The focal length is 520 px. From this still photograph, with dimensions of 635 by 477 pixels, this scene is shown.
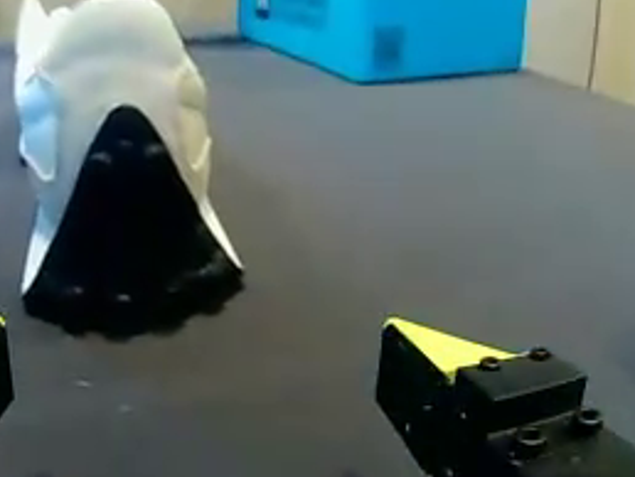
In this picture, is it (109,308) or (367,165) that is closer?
(109,308)

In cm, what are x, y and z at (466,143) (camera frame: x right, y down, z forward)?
(12.4, -7.2, 40.7)

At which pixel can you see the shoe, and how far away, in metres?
[114,175], 0.162 metres

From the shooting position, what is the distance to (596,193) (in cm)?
33.7

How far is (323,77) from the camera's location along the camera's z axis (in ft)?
1.884

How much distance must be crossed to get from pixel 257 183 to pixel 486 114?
0.908 ft

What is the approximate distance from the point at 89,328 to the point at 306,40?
0.528 m

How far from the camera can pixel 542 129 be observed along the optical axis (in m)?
0.457

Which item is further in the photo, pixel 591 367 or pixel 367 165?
pixel 367 165

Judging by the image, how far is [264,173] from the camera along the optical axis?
0.331 meters

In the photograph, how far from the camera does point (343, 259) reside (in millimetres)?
252

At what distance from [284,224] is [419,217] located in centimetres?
7.9

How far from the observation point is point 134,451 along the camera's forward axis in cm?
14.4

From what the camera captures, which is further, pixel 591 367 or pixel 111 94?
pixel 591 367

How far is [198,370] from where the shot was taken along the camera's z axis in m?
0.180

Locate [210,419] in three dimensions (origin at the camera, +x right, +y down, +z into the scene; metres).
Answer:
(-0.032, 0.060, 0.160)

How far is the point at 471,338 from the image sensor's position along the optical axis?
8.15 inches
